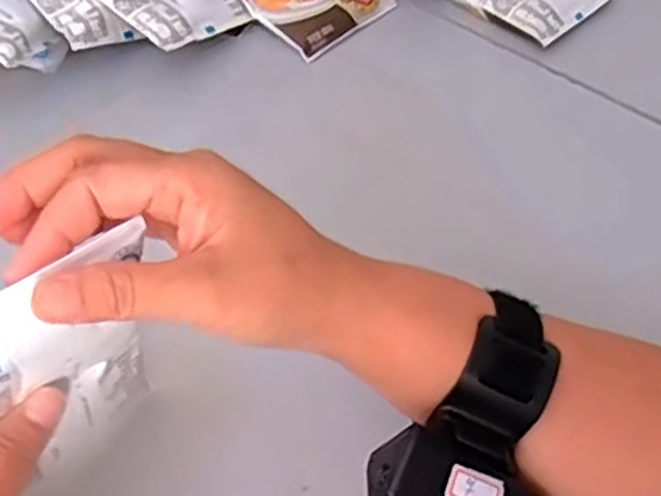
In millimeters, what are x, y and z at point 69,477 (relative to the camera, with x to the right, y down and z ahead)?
(-120, 106, 365)

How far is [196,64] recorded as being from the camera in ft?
1.93

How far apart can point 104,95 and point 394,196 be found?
221 millimetres

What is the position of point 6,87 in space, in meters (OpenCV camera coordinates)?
(-0.228, -0.113, 0.577)

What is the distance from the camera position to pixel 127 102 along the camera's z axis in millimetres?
562

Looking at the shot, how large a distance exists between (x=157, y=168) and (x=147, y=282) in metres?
0.04

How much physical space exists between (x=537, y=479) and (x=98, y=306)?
18.3 centimetres

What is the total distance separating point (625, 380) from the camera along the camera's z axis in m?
0.30

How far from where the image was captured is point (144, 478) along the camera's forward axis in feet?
1.21

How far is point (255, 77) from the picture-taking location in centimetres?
57.8

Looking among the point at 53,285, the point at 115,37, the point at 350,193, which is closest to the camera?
the point at 53,285

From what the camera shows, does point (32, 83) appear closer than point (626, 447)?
No

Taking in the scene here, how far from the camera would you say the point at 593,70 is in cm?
79.7

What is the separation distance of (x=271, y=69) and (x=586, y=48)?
39.4cm

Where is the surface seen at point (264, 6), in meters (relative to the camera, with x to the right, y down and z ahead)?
(-0.048, -0.180, 0.598)

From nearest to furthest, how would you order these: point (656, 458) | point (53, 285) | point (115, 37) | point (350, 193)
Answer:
point (53, 285), point (656, 458), point (350, 193), point (115, 37)

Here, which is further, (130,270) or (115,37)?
(115,37)

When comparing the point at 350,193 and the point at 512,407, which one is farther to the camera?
the point at 350,193

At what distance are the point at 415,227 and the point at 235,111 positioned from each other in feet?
0.53

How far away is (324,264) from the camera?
29.6 cm

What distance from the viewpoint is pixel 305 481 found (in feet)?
1.18

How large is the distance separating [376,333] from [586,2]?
424 millimetres

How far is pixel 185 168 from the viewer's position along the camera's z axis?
28.3 centimetres
